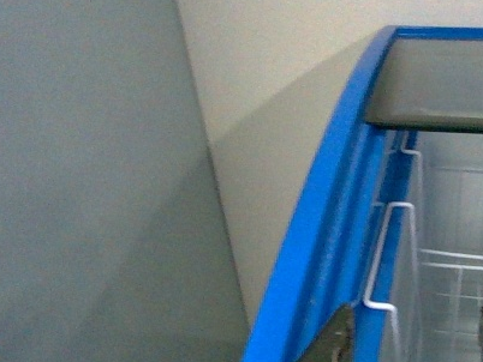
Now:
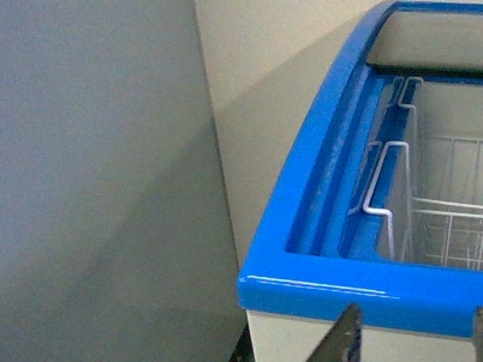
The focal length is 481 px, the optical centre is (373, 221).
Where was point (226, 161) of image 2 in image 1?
[224, 191]
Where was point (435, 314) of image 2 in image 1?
out of view
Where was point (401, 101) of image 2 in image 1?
[405, 146]
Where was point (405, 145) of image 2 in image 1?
[409, 206]
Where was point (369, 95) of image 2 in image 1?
[370, 154]
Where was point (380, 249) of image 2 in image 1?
[384, 357]
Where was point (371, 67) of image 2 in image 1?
[371, 125]
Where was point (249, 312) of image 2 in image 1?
out of view
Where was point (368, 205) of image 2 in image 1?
[369, 297]
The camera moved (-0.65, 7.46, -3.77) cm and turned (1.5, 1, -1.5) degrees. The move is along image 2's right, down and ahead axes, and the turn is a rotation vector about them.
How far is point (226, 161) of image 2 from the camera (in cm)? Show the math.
Same point in image 1: (224, 191)
Lens distortion: small
Corrected for the turn = (224, 191) rotated by (-1.5, -1, 1.5) degrees = (216, 199)
Shift in y = 199 - 161 = 38 px
Pixels from centre = 199 - 221 = -22 px
Depth = (focal length · move down - pixels from centre · move ahead) / shift = (481 · 7.46 - (-22) · (-3.77)) / 38 = (3588.26 - 82.94) / 38 = 3505.32 / 38 = 92.2 cm
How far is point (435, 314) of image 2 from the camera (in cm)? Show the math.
Same point in image 1: out of view, so can't triangulate
Depth by eye ≈ 24.2 cm
